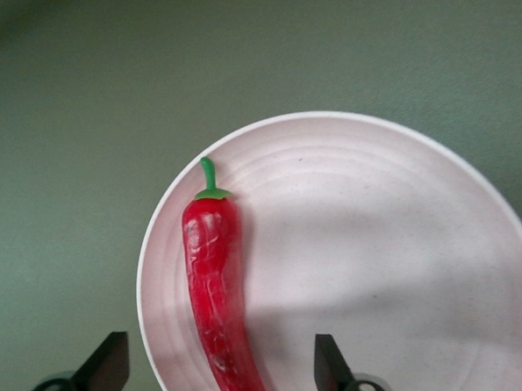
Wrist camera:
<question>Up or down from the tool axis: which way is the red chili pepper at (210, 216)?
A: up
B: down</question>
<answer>A</answer>
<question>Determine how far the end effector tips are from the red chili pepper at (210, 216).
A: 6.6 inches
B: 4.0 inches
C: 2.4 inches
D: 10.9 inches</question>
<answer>C</answer>
